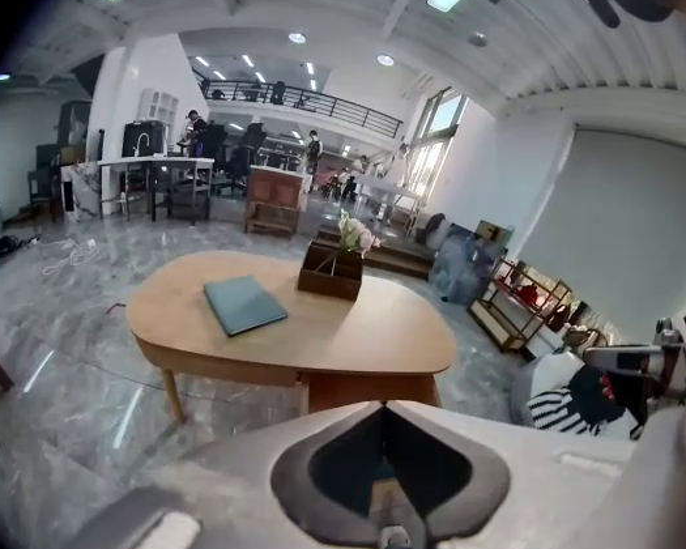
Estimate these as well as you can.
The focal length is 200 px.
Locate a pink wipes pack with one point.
not in view
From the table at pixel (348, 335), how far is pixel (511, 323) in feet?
around 6.2 feet
